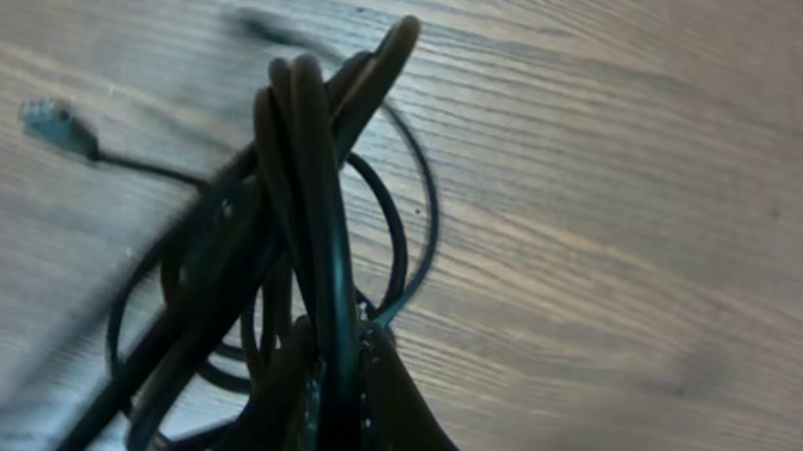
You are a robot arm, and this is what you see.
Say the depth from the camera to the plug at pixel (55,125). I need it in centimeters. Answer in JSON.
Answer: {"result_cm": 29.1}
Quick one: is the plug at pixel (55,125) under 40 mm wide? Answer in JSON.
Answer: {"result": true}
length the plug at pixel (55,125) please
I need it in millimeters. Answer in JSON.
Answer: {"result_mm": 43}
